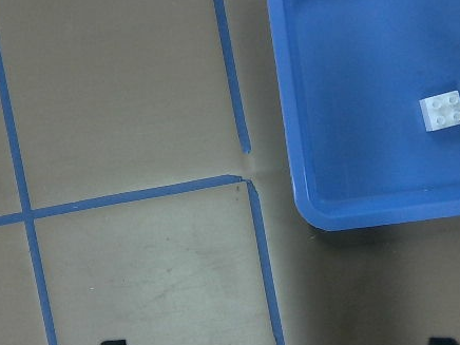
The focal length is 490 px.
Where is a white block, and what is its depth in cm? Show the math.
Position in the image: (442, 109)
Edge pixels: (438, 95), (446, 127)
Size in the image = √((446 − 438)² + (127 − 95)²) = 33 px
Physical size ≈ 3.2 cm
Distance from the camera = focal length × physical size / size in the image = 490 × 3.2 / 33 = 47.5 cm
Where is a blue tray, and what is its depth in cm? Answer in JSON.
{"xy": [385, 24], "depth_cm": 48.9}
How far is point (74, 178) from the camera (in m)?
0.518
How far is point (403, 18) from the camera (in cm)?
48.7
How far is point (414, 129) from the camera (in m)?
0.491
